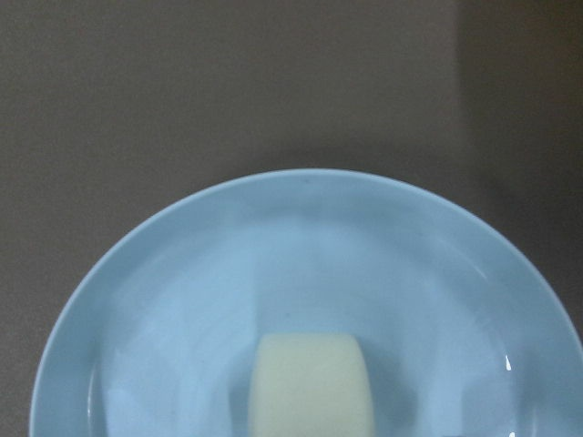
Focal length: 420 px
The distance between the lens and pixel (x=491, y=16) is 14.8 centimeters.
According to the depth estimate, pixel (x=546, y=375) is 14.3 centimeters from the camera.
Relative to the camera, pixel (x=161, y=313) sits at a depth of 15.1 centimeters.
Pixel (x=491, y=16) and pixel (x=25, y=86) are 16.8 centimeters apart.
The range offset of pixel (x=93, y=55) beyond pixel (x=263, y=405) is 2.7 centimeters.
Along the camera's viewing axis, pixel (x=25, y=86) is 15.2 centimeters out.
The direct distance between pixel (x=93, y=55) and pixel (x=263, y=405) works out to 13.2 centimeters.
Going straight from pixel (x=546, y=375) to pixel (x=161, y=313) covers 13.5 centimeters.
